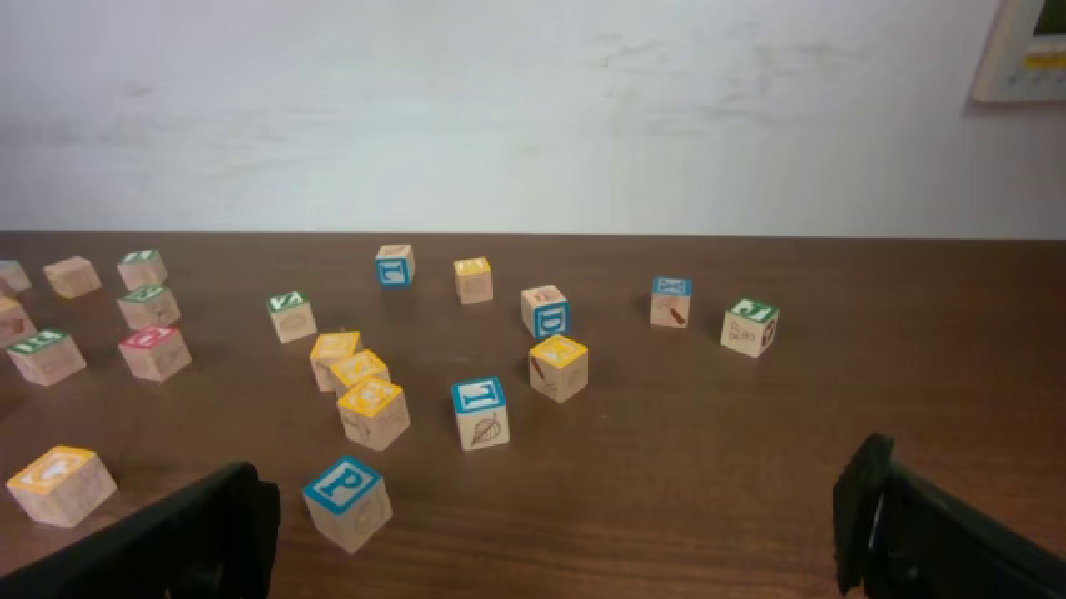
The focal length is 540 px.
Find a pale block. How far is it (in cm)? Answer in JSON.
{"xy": [64, 483], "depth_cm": 29.1}
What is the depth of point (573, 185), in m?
0.599
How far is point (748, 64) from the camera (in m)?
0.513
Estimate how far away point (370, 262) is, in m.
0.586
